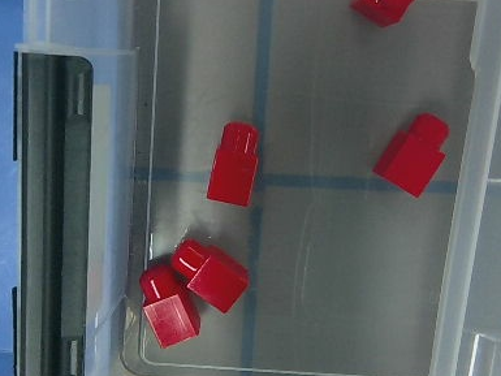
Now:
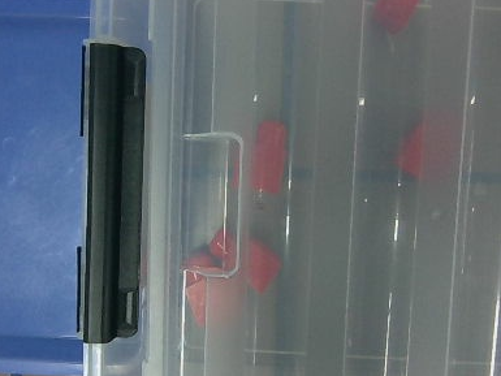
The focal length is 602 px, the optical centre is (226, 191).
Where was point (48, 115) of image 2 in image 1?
out of view
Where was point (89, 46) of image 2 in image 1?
[21, 54]
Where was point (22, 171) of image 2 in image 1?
out of view
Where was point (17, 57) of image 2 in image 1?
out of view
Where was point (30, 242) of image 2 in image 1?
out of view
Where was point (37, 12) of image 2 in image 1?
out of view
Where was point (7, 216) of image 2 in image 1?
out of view
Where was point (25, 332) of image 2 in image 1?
out of view
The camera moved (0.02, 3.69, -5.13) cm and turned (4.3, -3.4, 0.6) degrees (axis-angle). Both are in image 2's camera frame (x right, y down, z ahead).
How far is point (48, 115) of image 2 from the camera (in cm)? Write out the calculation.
Match in image 1: out of view, so can't triangulate
Depth by eye ≈ 51.6 cm
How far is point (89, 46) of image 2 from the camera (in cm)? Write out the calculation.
Match in image 1: (21, 54)
Lens distortion: small
With the camera's turn undone = (21, 54) rotated by (-4.3, 3.4, -0.6) degrees = (62, 105)
Parallax in y = 105 − 46 = 59 px
Pixels from centre = 105 − 191 = -86 px
Depth = (focal length × move down − pixels from centre × move ahead) / parallax = (602 × 3.69 − (-86) × (-5.13)) / 59 = (2221.38 − 441.18) / 59 = 1780.2 / 59 = 30.2 cm
